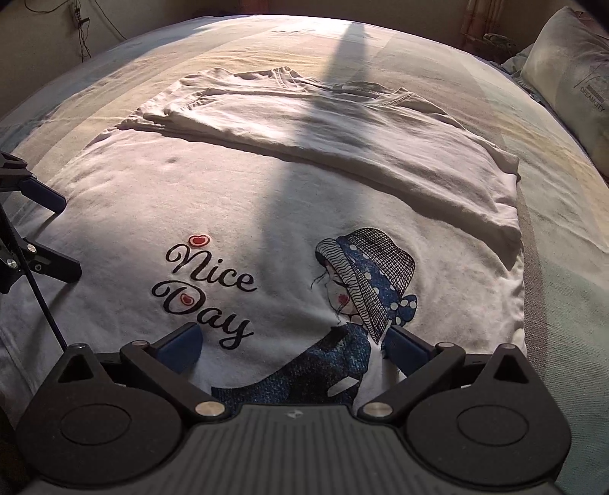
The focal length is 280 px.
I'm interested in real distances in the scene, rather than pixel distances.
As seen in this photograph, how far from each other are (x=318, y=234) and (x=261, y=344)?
77 mm

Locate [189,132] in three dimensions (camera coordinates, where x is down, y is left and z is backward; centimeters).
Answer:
(-13.4, 10.9, -25.8)

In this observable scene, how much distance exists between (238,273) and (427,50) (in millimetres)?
937

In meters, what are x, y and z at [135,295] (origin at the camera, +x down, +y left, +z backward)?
(0.020, 0.095, -0.151)

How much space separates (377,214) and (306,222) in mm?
51

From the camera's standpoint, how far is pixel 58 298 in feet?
0.48

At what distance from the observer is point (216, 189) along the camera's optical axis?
0.20 m

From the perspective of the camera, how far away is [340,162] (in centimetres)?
21.5

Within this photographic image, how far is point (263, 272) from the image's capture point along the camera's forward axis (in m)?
0.16

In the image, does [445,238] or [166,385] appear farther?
[445,238]

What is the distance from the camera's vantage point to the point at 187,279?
0.525ft

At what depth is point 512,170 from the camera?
236 mm

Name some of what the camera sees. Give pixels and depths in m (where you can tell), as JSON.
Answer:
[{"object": "blue dotted hat", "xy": [365, 274], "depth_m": 0.163}, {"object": "doubled band", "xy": [342, 152]}]

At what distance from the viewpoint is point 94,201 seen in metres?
0.20

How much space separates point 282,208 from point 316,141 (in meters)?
0.09

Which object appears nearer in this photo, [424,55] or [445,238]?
[445,238]

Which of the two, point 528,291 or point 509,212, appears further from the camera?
point 509,212

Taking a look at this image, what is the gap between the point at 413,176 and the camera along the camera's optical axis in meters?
0.20
